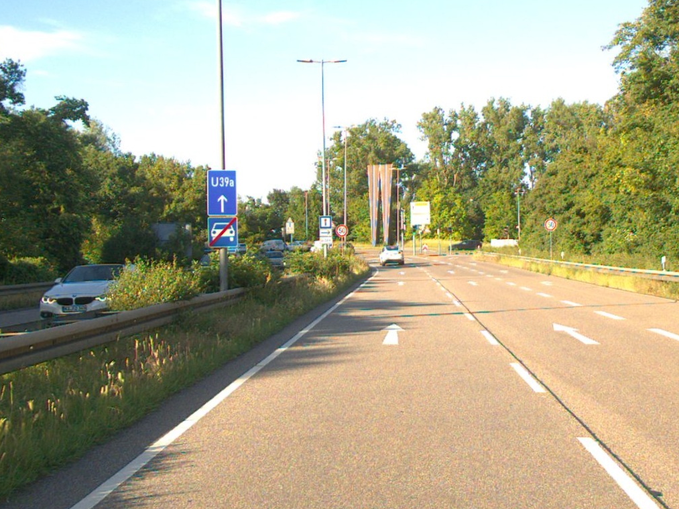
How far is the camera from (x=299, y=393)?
11.9 m

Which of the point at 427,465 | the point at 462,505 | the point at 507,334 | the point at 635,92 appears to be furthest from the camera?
the point at 635,92

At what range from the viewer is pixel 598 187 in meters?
64.5

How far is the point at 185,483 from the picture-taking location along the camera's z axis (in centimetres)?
732

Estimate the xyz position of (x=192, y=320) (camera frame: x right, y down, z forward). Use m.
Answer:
(-2.22, 0.95, 16.65)

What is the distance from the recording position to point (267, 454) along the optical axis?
8.32 m

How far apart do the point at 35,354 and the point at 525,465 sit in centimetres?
495

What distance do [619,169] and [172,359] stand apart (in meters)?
52.3

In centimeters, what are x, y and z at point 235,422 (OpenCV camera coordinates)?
(-93, 145, 987)

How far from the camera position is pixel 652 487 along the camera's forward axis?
6928mm

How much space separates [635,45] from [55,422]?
5093 cm

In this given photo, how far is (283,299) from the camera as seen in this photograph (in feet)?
89.4

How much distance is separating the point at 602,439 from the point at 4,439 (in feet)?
15.3

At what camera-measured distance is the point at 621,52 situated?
180 ft

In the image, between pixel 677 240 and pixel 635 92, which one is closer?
pixel 677 240

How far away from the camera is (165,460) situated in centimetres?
811

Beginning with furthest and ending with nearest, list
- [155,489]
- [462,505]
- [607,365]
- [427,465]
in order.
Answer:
[607,365] → [427,465] → [155,489] → [462,505]

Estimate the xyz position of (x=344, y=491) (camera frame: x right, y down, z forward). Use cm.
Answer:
(4, 147, 705)

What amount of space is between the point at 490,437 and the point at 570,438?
26.3 inches

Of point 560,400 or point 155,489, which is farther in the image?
point 560,400

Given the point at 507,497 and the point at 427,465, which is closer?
the point at 507,497

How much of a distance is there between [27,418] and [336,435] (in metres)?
2.44

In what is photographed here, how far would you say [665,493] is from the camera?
6.82 metres
